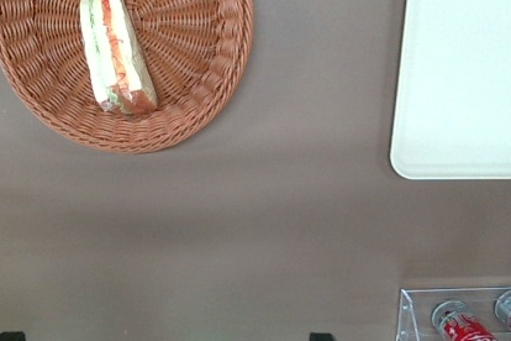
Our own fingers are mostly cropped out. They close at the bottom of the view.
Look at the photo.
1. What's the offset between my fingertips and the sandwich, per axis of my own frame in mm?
left: 79 millimeters, up: 135 millimeters, forward: 358 millimeters
